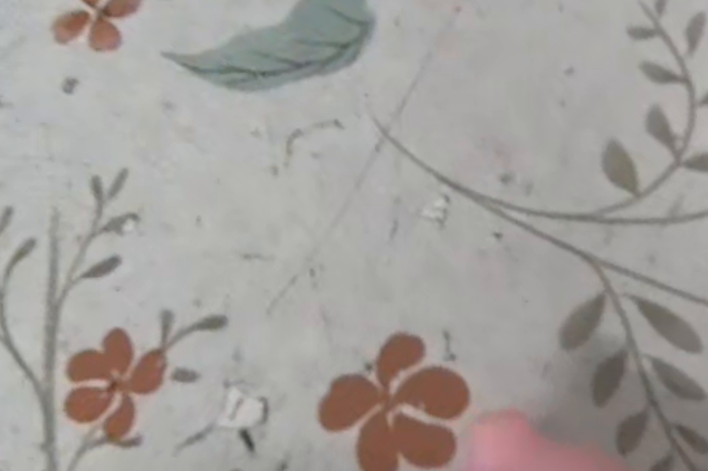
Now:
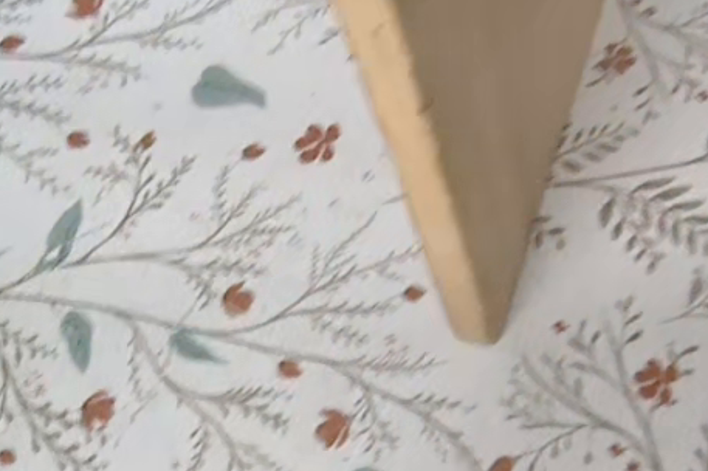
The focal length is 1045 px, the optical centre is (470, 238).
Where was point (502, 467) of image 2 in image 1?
out of view
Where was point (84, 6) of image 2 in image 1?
out of view
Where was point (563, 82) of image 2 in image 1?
out of view
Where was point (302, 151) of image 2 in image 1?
out of view
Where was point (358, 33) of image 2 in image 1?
out of view
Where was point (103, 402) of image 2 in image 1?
out of view
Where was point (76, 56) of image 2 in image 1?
out of view
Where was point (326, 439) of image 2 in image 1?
out of view
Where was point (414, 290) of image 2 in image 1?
out of view
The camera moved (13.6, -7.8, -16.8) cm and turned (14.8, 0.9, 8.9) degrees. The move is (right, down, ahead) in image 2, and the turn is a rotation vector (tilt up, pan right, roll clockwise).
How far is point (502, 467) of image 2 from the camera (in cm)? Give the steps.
Match in image 1: out of view, so can't triangulate
Depth ≈ 29.7 cm
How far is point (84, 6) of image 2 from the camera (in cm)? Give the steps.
Match in image 1: out of view, so can't triangulate
Depth ≈ 41.6 cm
